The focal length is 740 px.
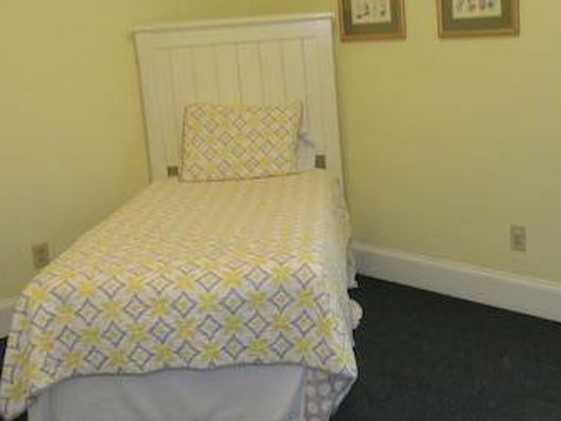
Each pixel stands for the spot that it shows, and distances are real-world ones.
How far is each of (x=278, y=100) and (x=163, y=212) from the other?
3.20 feet

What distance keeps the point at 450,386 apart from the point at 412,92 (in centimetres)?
147

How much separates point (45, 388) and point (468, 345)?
161 cm

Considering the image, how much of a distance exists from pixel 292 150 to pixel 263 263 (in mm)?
1337

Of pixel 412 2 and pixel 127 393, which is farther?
pixel 412 2

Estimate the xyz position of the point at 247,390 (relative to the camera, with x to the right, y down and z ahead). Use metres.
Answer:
(-0.10, 0.57, 2.48)

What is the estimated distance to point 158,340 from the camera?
2.38 m

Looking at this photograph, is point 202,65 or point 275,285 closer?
point 275,285

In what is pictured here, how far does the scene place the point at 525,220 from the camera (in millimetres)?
3235

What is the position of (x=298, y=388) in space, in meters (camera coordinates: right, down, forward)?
(0.06, 0.57, 2.45)

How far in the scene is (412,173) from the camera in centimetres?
368

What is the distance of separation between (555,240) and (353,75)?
1.35 m

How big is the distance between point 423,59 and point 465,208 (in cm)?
74

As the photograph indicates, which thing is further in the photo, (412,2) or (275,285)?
(412,2)

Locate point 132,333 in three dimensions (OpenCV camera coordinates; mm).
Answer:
(-446, 372, 2387)

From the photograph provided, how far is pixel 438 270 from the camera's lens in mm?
3639

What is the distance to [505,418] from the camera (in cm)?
250

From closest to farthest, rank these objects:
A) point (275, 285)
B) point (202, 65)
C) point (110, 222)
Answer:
point (275, 285) → point (110, 222) → point (202, 65)

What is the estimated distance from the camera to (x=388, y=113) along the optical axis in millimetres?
3703

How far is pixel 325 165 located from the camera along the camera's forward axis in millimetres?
3771

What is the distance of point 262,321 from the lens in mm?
2352

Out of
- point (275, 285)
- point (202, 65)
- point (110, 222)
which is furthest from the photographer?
point (202, 65)

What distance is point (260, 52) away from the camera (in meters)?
3.70
